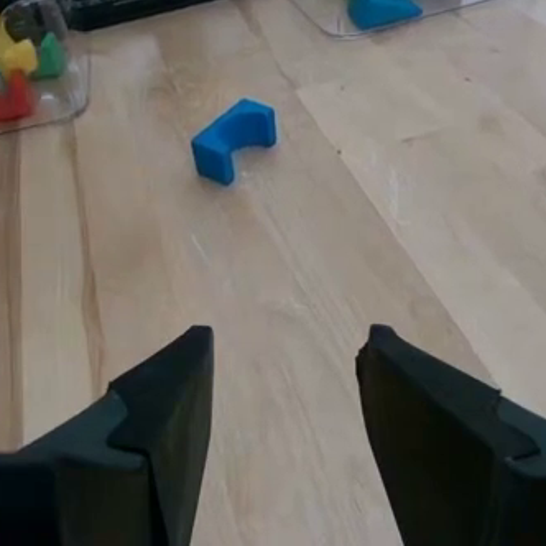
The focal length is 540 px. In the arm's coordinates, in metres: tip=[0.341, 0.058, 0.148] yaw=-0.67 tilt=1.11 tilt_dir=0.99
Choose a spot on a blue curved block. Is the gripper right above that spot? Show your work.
Blue curved block: pixel (240, 129)
Going straight down, the gripper lands at: (338, 544)
Gap right in the image ≈ -0.037 m
Gap up in the image ≈ 0.273 m
Image right, in the arm's axes = (cos(yaw), sin(yaw)) = (cos(-0.67), sin(-0.67)) = (0.784, -0.621)
Image up, in the arm's axes = (-sin(yaw), cos(yaw)) = (0.621, 0.784)
Move = gap right × image right + gap up × image up = -0.037 × (0.784, -0.621) + 0.273 × (0.621, 0.784) = (0.141, 0.237) m
New position = tip + move = (0.341, 0.058) + (0.141, 0.237) = (0.482, 0.295) m
Length of the move = √(0.141² + 0.237²) = 0.276 m
Lined up (within 0.02 m)? 0.276 ≥ 0.02, so no
